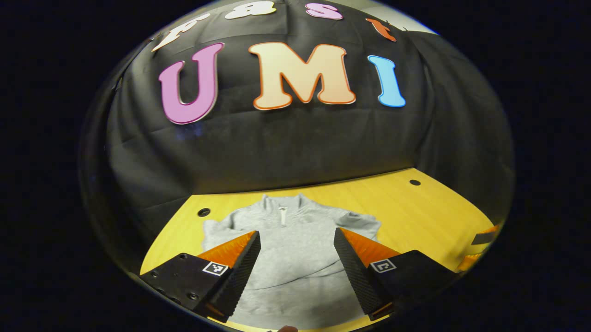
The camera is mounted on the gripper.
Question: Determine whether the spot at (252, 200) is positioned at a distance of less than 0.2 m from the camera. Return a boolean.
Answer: False

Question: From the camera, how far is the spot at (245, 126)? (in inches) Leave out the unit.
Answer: 17.1

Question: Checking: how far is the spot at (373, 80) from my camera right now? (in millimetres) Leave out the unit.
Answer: 420

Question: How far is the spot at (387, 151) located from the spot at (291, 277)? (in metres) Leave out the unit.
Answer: 0.607

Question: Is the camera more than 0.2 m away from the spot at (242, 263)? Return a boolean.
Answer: False

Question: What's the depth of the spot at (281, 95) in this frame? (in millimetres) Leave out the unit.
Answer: 409

